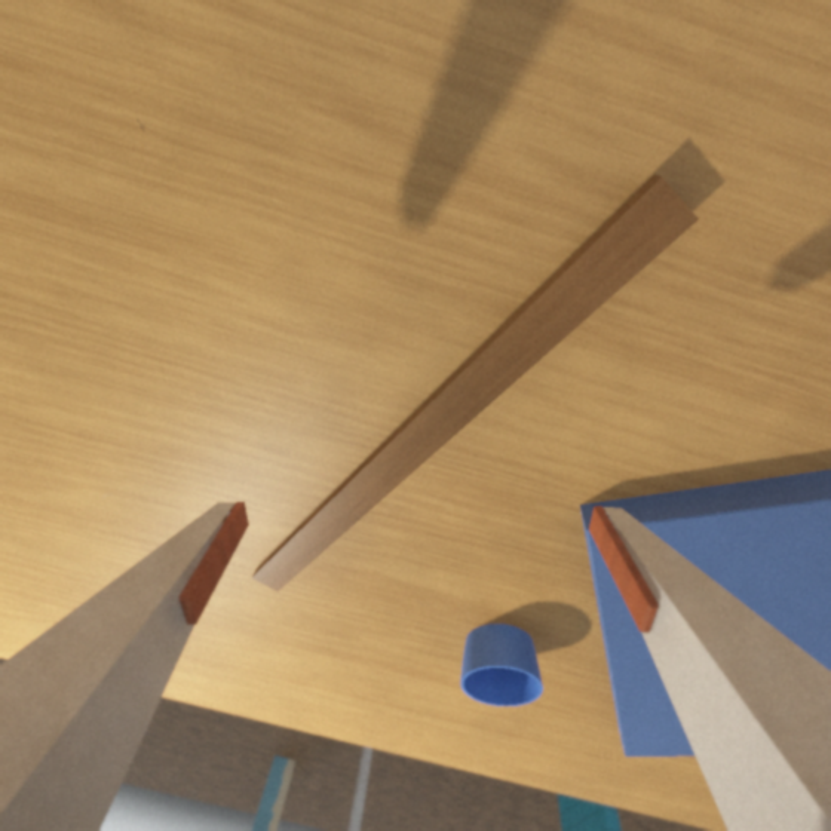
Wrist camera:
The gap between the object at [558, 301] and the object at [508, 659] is 0.078 m.
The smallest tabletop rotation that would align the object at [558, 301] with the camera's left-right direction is 51°.
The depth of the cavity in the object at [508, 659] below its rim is 0.014 m.
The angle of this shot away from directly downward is 35°.
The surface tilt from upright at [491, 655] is 4°.
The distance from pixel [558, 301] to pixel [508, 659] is 0.145 m.
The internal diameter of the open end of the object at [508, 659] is 0.031 m.
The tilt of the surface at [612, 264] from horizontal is 0°.
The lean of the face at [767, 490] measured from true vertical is 0°.
